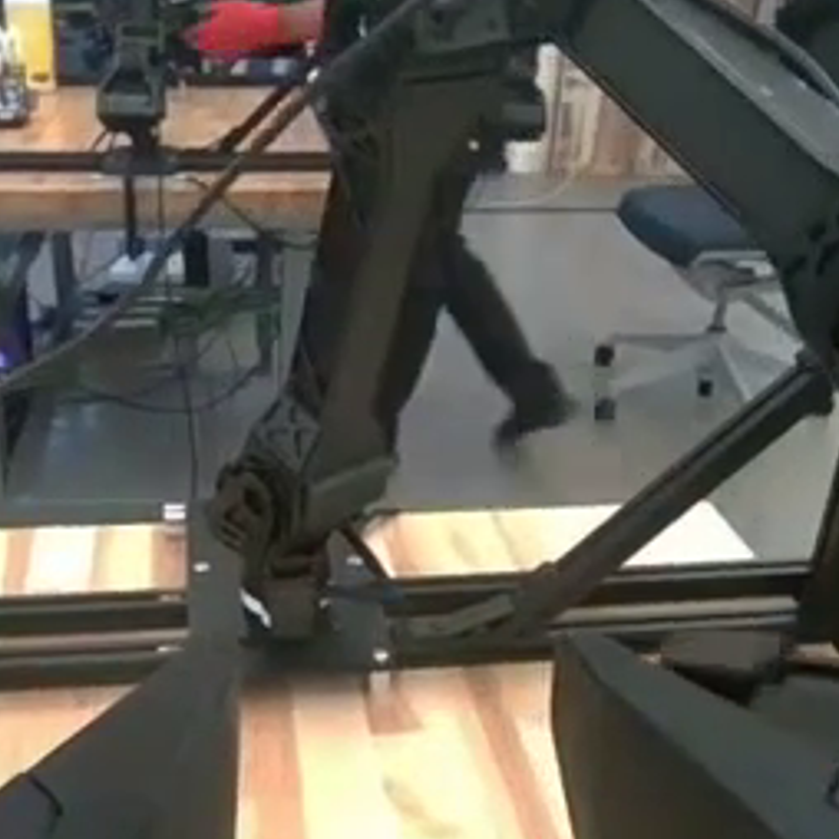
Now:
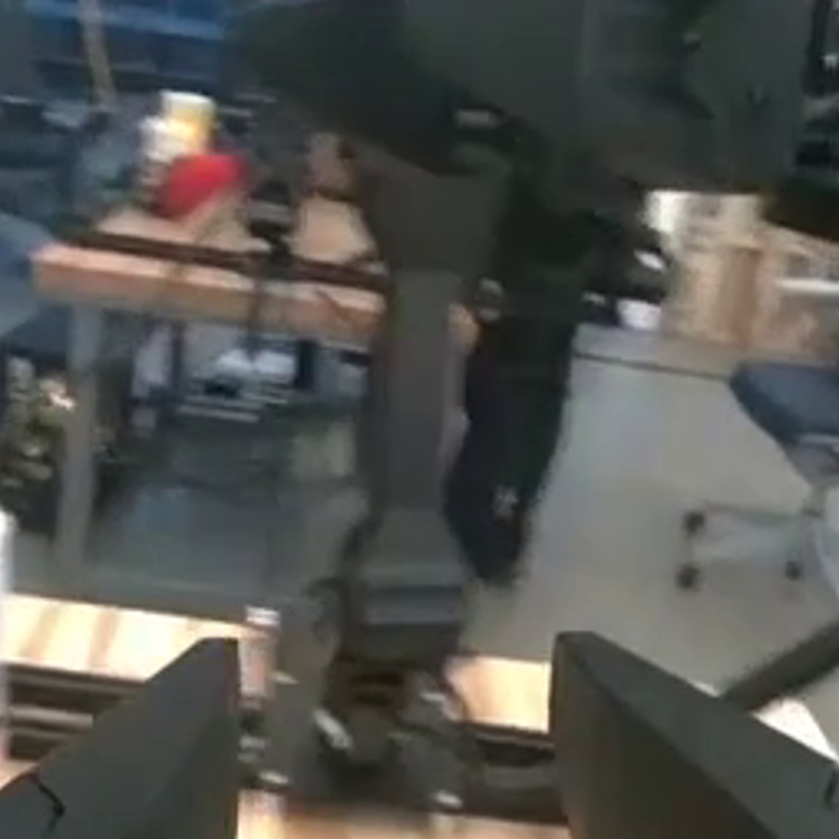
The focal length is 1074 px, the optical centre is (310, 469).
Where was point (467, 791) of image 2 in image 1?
[397, 644]
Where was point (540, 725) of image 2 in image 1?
[464, 570]
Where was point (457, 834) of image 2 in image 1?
[394, 686]
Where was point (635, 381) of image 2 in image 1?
[528, 226]
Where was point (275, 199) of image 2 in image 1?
[133, 91]
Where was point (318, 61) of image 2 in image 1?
moved
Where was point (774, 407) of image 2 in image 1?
[665, 231]
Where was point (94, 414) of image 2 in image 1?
out of view
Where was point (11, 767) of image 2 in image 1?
out of view
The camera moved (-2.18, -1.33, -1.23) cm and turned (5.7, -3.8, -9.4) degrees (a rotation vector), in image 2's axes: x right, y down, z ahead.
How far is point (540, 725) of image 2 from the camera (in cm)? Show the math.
In image 1: (464, 570)
Lens distortion: small
Without the rotation = (464, 570) rotated by (-5.7, 3.8, 9.4) degrees = (512, 711)
Disparity in x = 512 - 540 = -28 px
Pixels from centre = 512 - 310 = 202 px
Depth = (focal length × move right - pixels from centre × move ahead) / disparity = (1074 × (-2.18) - 202 × (-1.23)) / (-28) = (-2341.32 - (-248.46)) / (-28) = -2092.86 / (-28) = 74.7 cm
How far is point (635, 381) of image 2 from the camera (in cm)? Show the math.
In image 1: (528, 226)
Lens distortion: small
Without the rotation = (528, 226) rotated by (-5.7, 3.8, 9.4) degrees = (627, 377)
Disparity in x = 627 - 635 = -8 px, too small to triangulate
Estimated depth ≈ 451.3 cm
